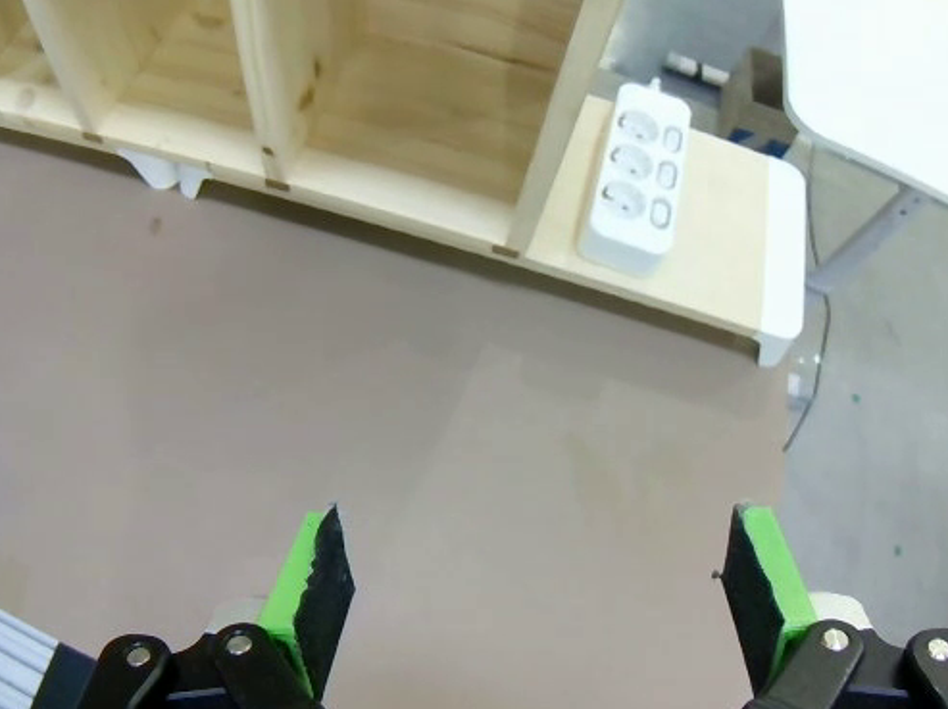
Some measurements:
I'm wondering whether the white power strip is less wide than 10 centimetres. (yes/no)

Yes.

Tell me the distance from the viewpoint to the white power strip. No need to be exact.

Estimated at 54 centimetres.

